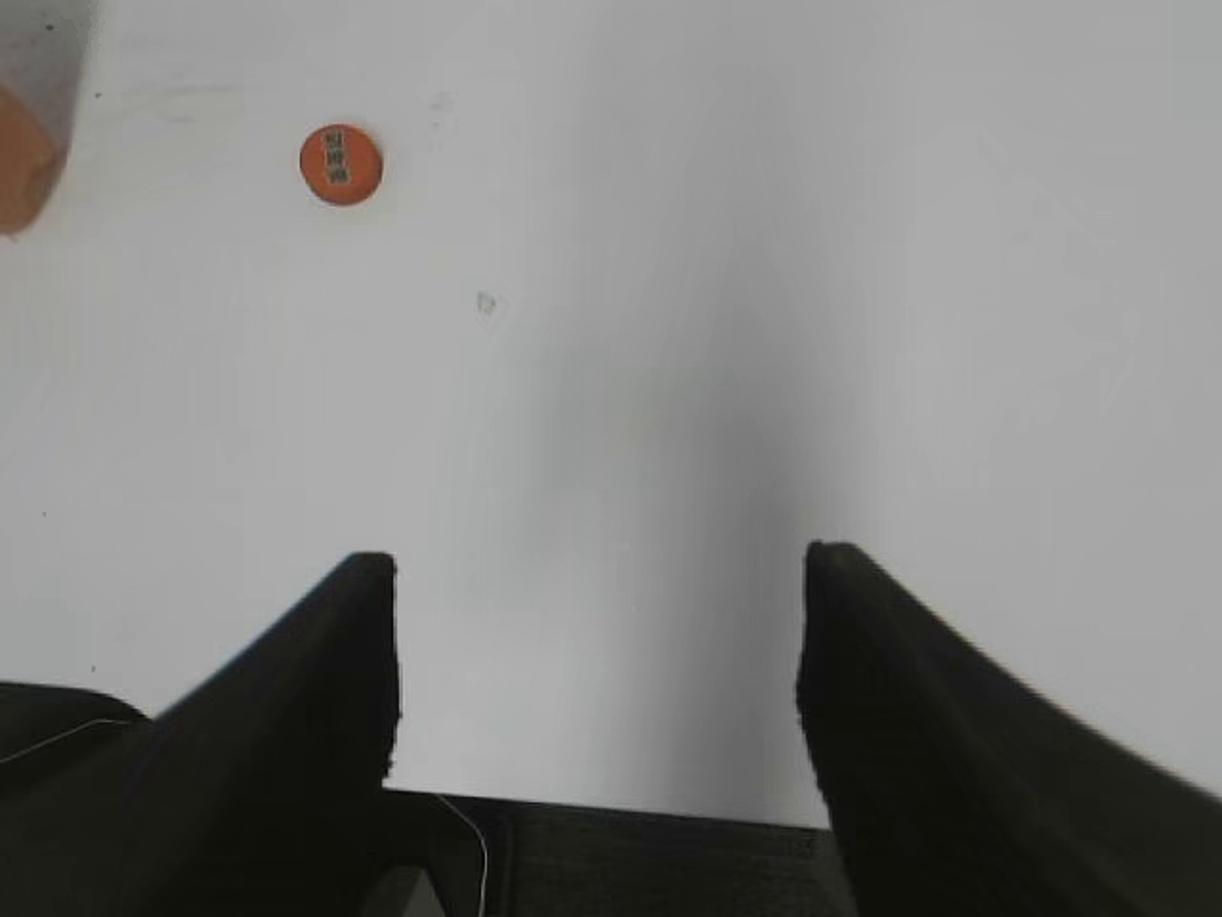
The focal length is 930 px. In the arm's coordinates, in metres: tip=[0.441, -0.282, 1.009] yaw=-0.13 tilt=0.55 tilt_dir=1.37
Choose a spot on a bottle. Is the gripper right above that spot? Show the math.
Bottle: at (25, 163)
Going straight down, the gripper lands at: (567, 567)
Gap right in the picture ≈ -0.192 m
Gap up in the picture ≈ 0.143 m
Picture right, in the arm's axes = (cos(yaw), sin(yaw)) = (cos(-0.13), sin(-0.13)) = (0.992, -0.130)
Picture up, in the arm's axes = (-sin(yaw), cos(yaw)) = (0.130, 0.992)
Move = gap right · picture right + gap up · picture up = -0.192 · (0.992, -0.130) + 0.143 · (0.130, 0.992) = (-0.172, 0.167) m
New position = tip + move = (0.441, -0.282) + (-0.172, 0.167) = (0.269, -0.115) m
Length of the move = √((-0.172)² + 0.167²) = 0.240 m
Lined up (within 0.02 m)? 0.240 ≥ 0.02, so no
